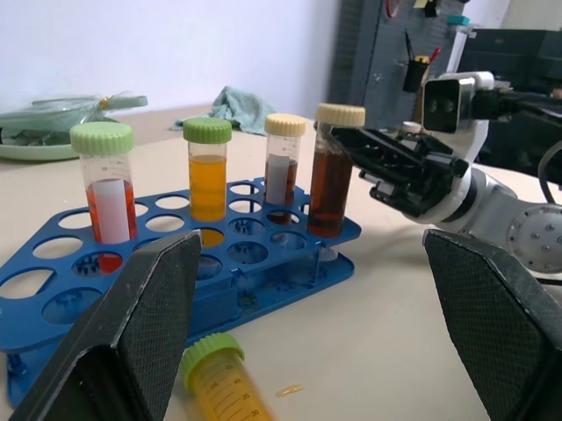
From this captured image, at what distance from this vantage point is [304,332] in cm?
22.9

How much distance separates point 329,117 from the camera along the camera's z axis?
9.08 inches

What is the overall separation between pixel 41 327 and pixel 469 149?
0.29 m

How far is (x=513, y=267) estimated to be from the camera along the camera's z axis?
7.0 cm

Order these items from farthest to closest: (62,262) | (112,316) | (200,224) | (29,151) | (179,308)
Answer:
(29,151) → (200,224) → (62,262) → (179,308) → (112,316)

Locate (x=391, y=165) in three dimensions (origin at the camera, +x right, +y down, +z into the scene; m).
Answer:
(0.076, -0.032, 0.239)

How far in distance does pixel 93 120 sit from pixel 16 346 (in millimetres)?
456

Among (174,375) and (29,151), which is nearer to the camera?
(174,375)

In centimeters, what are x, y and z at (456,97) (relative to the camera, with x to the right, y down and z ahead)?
(12.7, -8.3, 24.9)

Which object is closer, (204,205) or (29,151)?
(204,205)

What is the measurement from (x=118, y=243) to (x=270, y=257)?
0.10 m

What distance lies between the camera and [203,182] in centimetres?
25.1

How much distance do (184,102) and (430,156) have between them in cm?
71.1

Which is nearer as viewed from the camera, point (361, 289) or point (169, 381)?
point (169, 381)

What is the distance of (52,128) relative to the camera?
0.48 metres

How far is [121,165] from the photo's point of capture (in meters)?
0.20

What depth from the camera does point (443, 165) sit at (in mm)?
235

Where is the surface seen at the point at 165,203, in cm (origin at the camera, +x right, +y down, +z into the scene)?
(-10.9, -0.8, 32.4)

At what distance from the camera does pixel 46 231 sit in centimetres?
22.9

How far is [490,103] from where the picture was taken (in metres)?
0.24

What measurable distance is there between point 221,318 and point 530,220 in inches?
9.58

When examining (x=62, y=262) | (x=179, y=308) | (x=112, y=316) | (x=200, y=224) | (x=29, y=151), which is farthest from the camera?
(x=29, y=151)

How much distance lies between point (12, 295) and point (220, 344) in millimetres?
153
